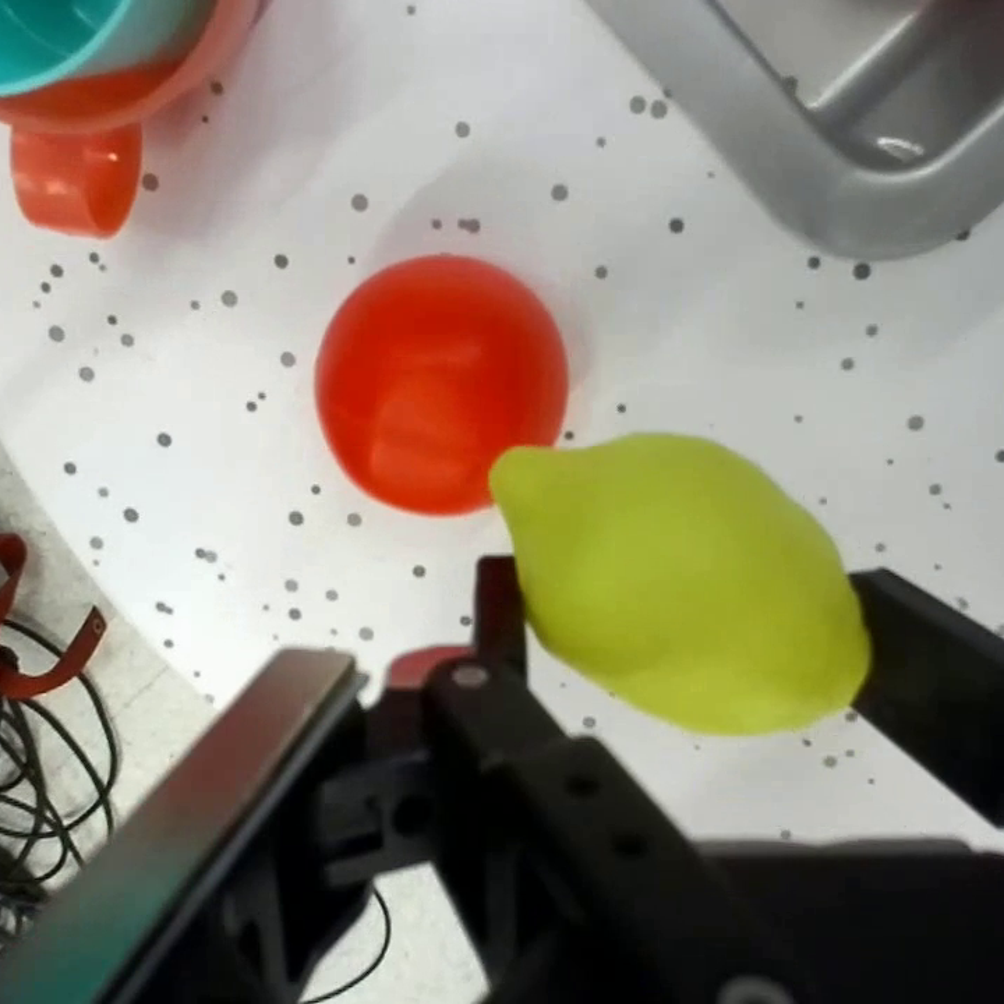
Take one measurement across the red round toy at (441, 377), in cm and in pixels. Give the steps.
Actual size: about 4.6 cm
Endpoints: (345, 471), (532, 291)
Size in pixels = sqrt((532 - 345)^2 + (471 - 291)^2) = 260 px
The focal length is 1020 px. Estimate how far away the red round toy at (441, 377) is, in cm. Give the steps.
Depth = focal length * actual size / size in pixels = 1020 * 4.6 / 260 = 18.0 cm
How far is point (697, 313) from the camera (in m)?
0.20
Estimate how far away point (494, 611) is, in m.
0.14
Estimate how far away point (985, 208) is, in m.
0.19
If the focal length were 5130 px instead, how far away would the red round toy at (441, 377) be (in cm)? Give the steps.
Depth = focal length * actual size / size in pixels = 5130 * 4.6 / 260 = 90.8 cm
